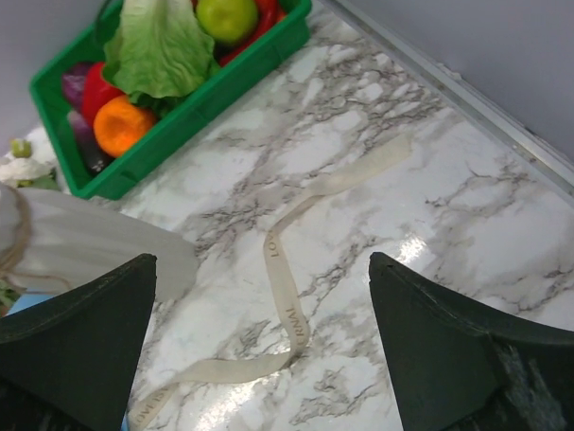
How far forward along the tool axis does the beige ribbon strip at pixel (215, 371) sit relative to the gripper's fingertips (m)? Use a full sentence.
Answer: In the pointing direction, the distance still to close between the jaws and the beige ribbon strip at pixel (215, 371) is 0.047 m.
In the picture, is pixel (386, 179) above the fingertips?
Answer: Yes.
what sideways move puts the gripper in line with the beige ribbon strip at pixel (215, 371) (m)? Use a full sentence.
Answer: The left-right offset of the beige ribbon strip at pixel (215, 371) with respect to the end effector is 0.060 m to the left.
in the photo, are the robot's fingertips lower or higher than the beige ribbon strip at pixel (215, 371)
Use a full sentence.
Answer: In the photo, the robot's fingertips appear higher than the beige ribbon strip at pixel (215, 371).
